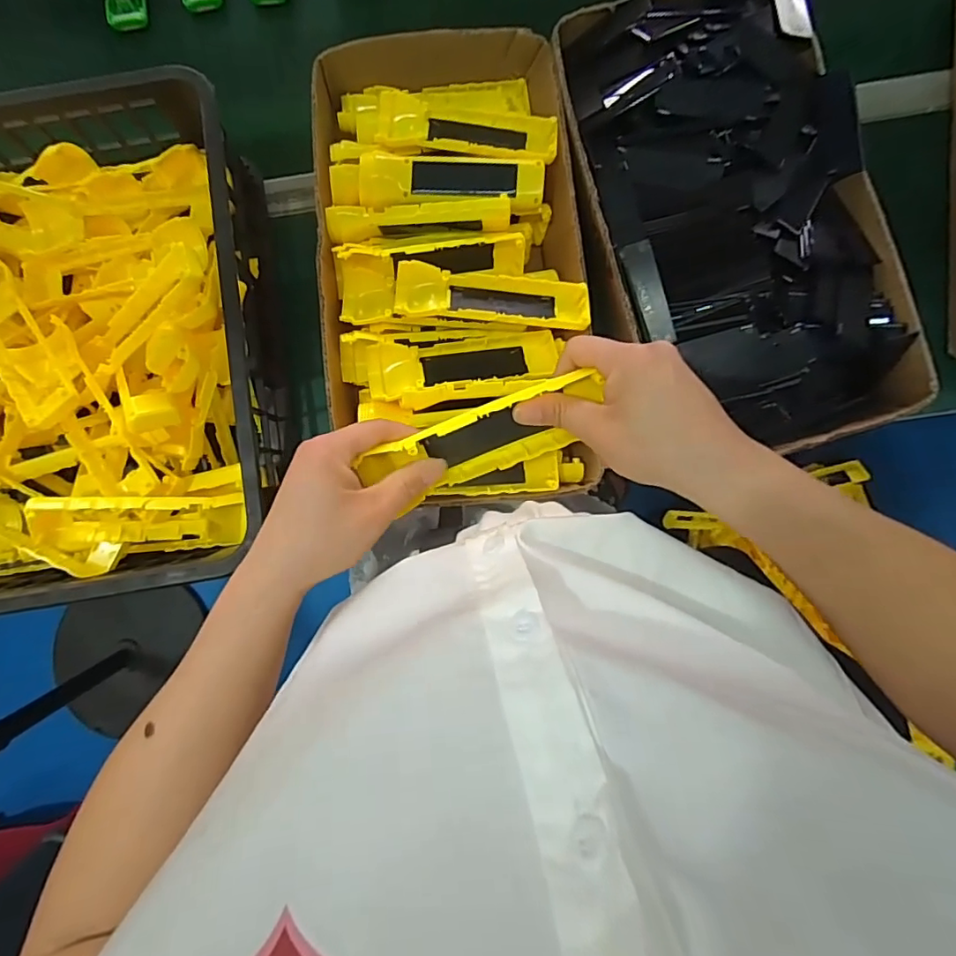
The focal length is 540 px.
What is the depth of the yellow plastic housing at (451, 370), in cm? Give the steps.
Endpoints: (366, 374), (558, 358)
True size ≈ 16.4 cm
Size in the image = sqrt((558 - 366)^2 + (374 - 358)^2) = 193 px
Distance from the camera = focal length * true size / size in the image = 540 * 16.4 / 193 = 45.9 cm
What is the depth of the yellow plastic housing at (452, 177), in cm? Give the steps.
Endpoints: (334, 178), (545, 182)
True size ≈ 18.9 cm
Size in the image = sqrt((545 - 334)^2 + (182 - 178)^2) = 211 px
Distance from the camera = focal length * true size / size in the image = 540 * 18.9 / 211 = 48.4 cm
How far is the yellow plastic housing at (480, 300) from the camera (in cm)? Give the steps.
Endpoints: (395, 287), (589, 305)
True size ≈ 16.6 cm
Size in the image = sqrt((589 - 395)^2 + (305 - 287)^2) = 195 px
Distance from the camera = focal length * true size / size in the image = 540 * 16.6 / 195 = 46.0 cm
